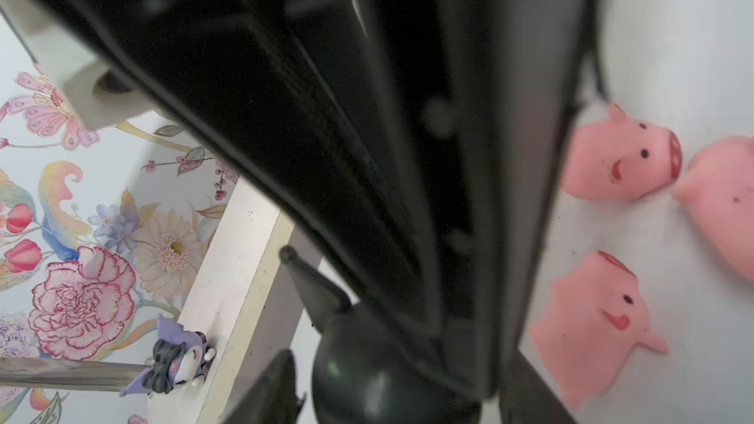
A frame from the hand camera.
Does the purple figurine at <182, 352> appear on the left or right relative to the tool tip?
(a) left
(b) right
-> (a)
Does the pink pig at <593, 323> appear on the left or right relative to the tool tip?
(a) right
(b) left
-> (a)
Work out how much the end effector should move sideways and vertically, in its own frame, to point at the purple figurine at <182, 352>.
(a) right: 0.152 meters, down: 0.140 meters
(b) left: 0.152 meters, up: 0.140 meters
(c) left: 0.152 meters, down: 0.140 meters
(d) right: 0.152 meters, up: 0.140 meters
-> (c)
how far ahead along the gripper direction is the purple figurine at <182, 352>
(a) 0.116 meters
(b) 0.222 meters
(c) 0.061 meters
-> (a)
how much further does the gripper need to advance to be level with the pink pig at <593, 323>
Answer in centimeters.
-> 2.3 centimeters
